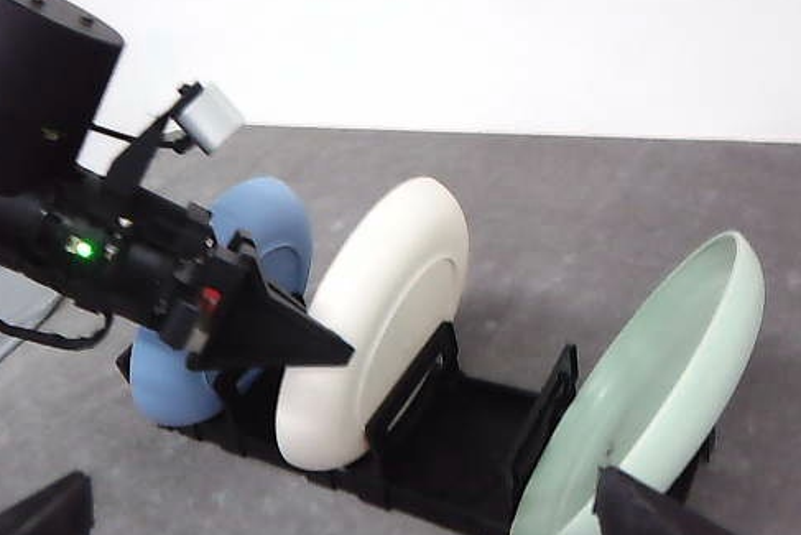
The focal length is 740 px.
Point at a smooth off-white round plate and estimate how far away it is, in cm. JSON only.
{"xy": [393, 280], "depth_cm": 41.6}
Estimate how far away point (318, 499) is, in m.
0.533
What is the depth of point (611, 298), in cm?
61.0
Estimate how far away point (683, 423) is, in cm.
31.0
